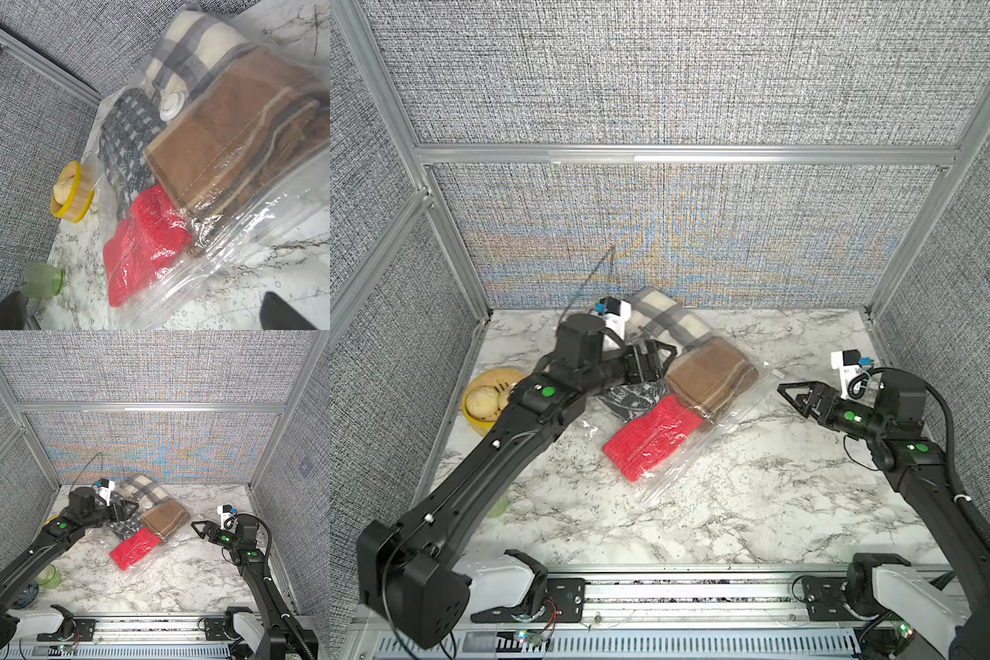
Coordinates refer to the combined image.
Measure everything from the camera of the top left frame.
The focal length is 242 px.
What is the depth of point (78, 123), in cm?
95.2
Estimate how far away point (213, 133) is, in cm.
31.6
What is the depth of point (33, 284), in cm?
60.8
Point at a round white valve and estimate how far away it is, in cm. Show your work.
Location: (171, 105)
Opposite edges: (165, 120), (177, 91)
Size in the image = √((177 - 165)² + (120 - 91)²) = 31 px
Actual size ≈ 5.1 cm
Depth = focal length · actual size / size in the image = 242 · 5.1 / 31 = 39.8 cm
